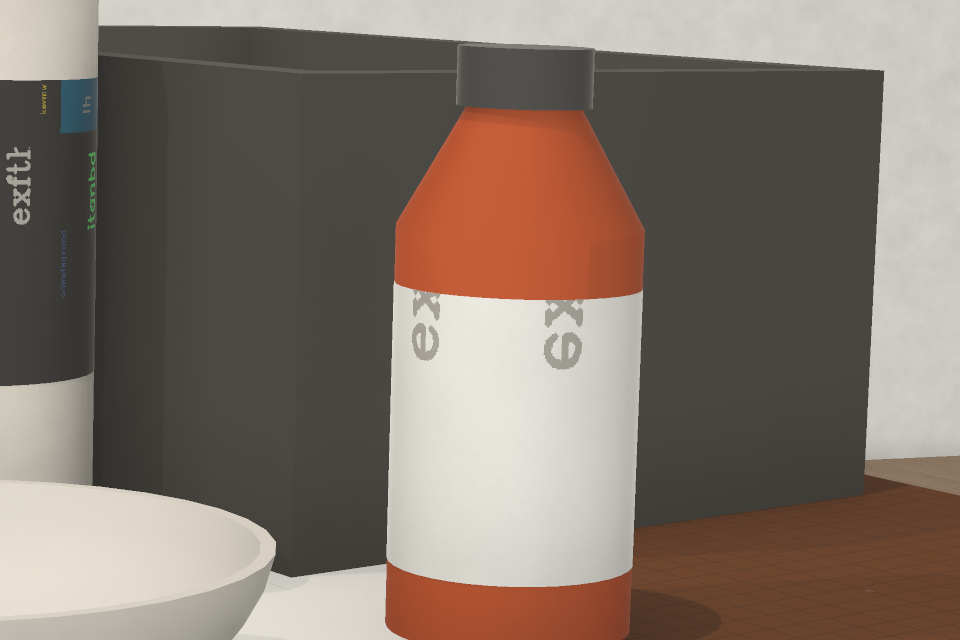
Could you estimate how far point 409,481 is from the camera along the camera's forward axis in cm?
61.6

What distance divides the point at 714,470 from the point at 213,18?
11.891ft

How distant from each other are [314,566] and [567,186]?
0.13 metres

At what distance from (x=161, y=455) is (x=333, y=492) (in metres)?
0.06

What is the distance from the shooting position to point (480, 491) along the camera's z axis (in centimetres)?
60.6

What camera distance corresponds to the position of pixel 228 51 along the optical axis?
995mm

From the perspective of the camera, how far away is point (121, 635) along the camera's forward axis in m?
0.49

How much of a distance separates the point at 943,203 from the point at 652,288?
13.751ft

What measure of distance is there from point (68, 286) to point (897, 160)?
419.7cm

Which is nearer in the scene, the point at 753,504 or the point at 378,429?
the point at 378,429

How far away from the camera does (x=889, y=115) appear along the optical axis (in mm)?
4798

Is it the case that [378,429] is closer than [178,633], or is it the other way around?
[178,633]

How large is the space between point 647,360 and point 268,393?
11.4 centimetres

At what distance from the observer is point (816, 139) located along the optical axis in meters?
0.78

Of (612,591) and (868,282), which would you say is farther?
(868,282)

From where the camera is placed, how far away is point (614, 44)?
458.6cm

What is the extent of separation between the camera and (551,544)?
0.61m

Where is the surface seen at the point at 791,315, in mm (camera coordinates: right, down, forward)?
(85, -1, 777)

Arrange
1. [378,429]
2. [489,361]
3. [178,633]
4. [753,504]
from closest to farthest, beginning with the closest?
[178,633]
[489,361]
[378,429]
[753,504]

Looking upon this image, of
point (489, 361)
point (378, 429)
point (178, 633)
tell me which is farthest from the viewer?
point (378, 429)

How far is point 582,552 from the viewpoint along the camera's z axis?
611mm

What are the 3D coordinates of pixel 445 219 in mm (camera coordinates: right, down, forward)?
(-7, -21, 605)

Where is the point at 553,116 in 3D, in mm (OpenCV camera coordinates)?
(16, -44, 610)
